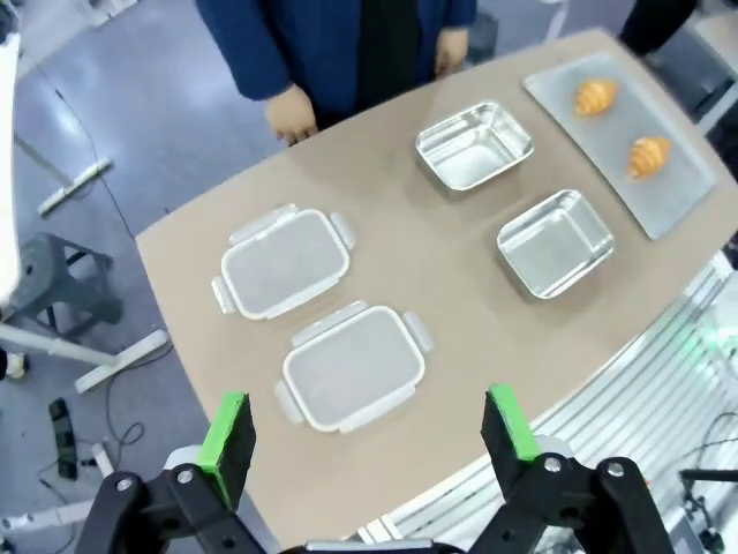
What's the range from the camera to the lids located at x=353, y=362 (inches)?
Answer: 23.5in.
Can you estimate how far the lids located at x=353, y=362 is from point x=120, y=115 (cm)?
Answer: Roughly 211.4cm.
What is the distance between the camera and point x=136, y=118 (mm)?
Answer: I'd say 1863mm.
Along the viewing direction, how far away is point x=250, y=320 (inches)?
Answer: 24.4in.
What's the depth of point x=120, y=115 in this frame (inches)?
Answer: 73.9in or so.
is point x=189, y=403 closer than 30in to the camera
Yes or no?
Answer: No.
